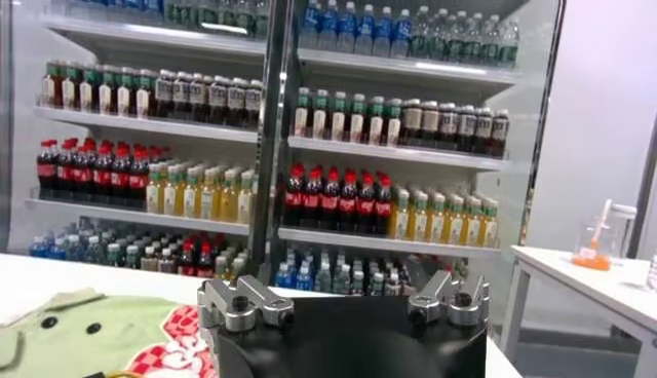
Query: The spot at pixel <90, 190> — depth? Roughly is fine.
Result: 1.3 m
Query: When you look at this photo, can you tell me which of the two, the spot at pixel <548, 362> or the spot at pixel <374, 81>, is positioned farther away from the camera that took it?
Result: the spot at pixel <548, 362>
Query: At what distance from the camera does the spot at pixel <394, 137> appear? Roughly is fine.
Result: 1.3 m
